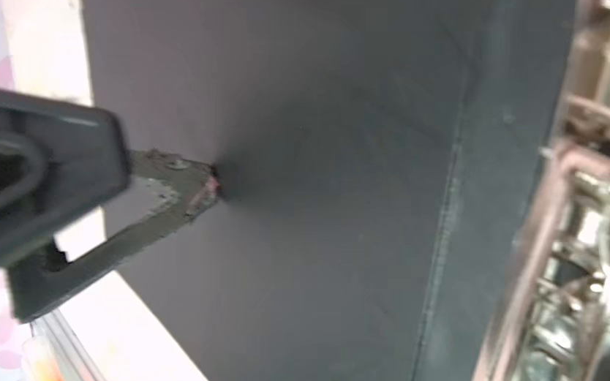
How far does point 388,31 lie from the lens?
0.11 meters

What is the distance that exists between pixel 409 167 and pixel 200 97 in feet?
0.33

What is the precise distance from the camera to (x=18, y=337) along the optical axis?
2.003 feet

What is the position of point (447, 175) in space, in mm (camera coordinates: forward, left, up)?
(107, -32, 3)

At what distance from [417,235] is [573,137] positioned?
0.05m

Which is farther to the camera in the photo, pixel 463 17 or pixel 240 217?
pixel 240 217

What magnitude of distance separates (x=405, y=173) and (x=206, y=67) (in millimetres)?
93

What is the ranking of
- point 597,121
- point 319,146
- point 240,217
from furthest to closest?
1. point 240,217
2. point 319,146
3. point 597,121

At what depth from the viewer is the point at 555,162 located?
0.08 metres

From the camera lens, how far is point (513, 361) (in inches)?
4.02

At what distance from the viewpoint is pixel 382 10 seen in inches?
4.40

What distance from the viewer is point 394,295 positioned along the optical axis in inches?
5.08

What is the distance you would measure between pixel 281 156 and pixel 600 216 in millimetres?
99

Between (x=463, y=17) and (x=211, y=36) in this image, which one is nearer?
(x=463, y=17)

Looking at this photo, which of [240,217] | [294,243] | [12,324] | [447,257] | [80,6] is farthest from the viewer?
[12,324]

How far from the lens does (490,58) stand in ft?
0.30

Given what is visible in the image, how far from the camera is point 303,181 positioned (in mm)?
151

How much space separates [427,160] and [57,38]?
280mm

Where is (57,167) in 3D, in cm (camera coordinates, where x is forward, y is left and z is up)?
(11.2, 4.4, 0.4)

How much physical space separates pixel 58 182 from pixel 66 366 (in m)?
0.44

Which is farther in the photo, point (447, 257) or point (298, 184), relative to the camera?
point (298, 184)

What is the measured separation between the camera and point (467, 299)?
0.11m

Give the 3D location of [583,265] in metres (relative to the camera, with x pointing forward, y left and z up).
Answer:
(0.083, -0.052, -0.013)
